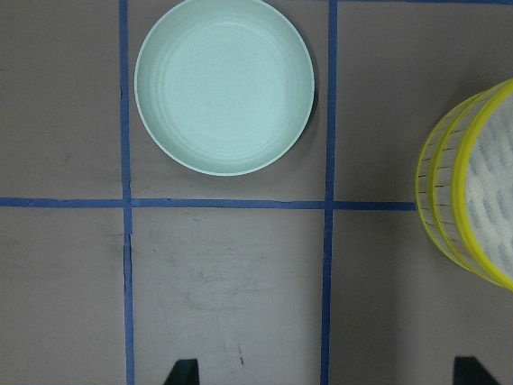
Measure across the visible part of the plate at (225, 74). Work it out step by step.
Physical size ≈ 20.1 cm
Opposite edges: (134, 87), (314, 87)
Size in pixels = 314 − 134 = 180 px
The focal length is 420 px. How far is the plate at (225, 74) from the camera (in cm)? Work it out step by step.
Distance from the camera = focal length × physical size ÷ size in pixels = 420 × 20.1 ÷ 180 = 46.9 cm
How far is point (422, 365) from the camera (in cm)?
51.8
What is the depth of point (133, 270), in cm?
50.9
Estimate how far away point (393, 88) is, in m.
0.49
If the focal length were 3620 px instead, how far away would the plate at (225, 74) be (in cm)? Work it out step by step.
Distance from the camera = focal length × physical size ÷ size in pixels = 3620 × 20.1 ÷ 180 = 404.2 cm
